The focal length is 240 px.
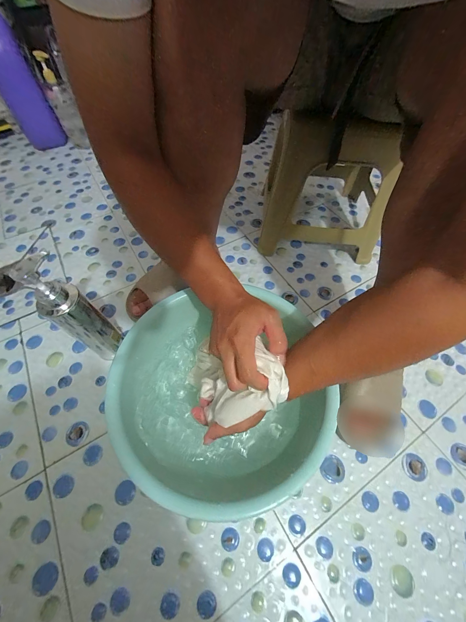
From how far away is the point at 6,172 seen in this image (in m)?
0.844

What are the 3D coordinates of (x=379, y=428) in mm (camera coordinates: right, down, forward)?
(245, 196, 404)

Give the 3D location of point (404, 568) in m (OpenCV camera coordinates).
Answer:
(0.251, 0.378, 0.355)

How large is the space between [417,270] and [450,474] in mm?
414

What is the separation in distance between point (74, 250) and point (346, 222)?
0.799 m

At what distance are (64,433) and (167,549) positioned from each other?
257 mm

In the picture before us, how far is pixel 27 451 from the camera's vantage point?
1.397 ft

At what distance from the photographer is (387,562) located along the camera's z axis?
357 mm

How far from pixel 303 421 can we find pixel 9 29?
1.324 m

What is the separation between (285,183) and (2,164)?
1030 millimetres

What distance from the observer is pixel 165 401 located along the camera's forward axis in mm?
442

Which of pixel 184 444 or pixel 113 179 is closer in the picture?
pixel 113 179

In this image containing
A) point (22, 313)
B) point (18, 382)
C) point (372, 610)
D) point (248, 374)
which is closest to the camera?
point (248, 374)

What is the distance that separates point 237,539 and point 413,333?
393 mm

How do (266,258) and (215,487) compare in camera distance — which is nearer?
(215,487)

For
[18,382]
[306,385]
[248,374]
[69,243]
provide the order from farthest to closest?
1. [69,243]
2. [18,382]
3. [306,385]
4. [248,374]

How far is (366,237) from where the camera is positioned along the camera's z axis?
1.943 feet

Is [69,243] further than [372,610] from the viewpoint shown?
Yes

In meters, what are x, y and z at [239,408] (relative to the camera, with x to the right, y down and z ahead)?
(0.008, 0.121, 0.301)

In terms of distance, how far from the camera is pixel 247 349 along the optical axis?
27.4 centimetres

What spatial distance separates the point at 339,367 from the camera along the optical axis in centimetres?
26.7

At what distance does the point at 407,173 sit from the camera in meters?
0.268

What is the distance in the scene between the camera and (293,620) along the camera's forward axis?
32.9cm
